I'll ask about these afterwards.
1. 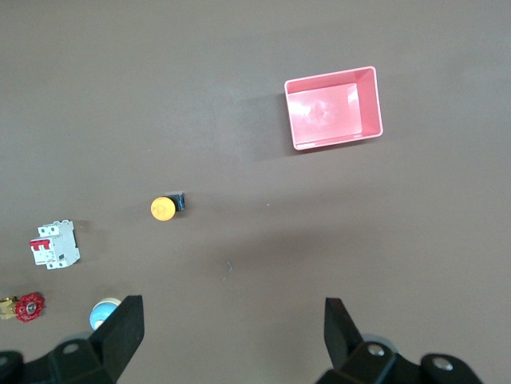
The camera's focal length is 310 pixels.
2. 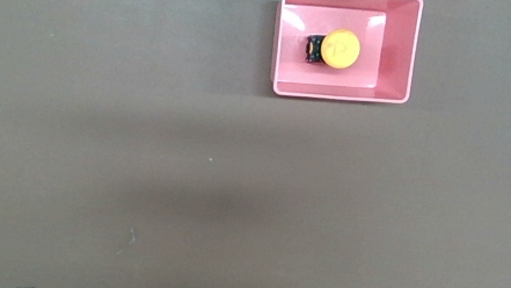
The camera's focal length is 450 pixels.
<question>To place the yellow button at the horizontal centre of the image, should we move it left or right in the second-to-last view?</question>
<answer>Right.</answer>
